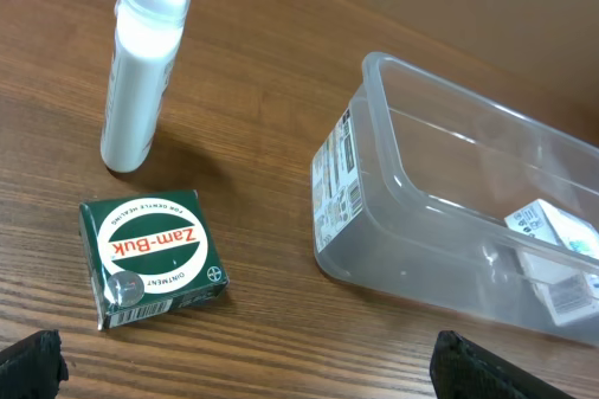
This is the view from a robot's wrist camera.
Query: is the green Zam-Buk box at 155,265 down or up from the white bottle in the frame
Result: Down.
Query: Is the green Zam-Buk box at 155,265 narrow enough to grasp if the fingers open to 40 mm?
Result: No.
